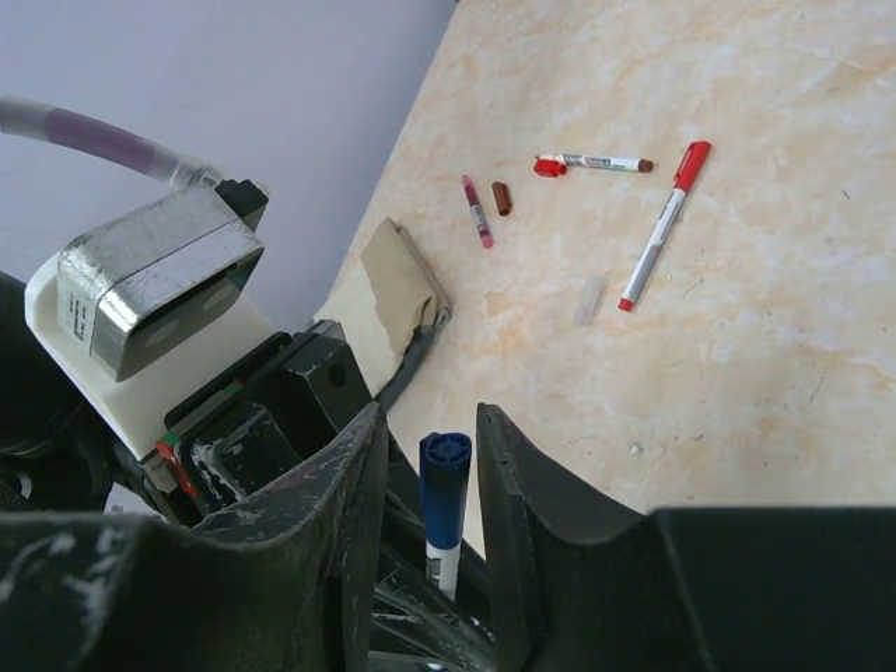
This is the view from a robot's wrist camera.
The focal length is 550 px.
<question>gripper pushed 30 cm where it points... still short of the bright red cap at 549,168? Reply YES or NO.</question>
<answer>YES</answer>
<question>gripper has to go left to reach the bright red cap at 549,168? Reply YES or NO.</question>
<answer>NO</answer>
